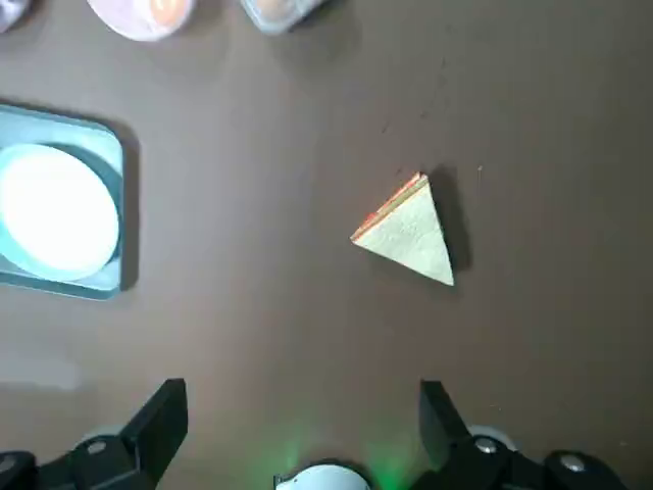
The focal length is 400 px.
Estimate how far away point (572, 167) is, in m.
0.498
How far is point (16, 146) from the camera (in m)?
0.487
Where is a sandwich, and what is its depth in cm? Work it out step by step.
Location: (408, 229)
Opposite edges: (400, 264), (431, 195)
Size in pixels = √((431 - 400)² + (264 - 195)²) = 76 px
True size ≈ 9.4 cm
Depth = focal length · true size / size in pixels = 400 · 9.4 / 76 = 49.5 cm
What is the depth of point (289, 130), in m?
0.497
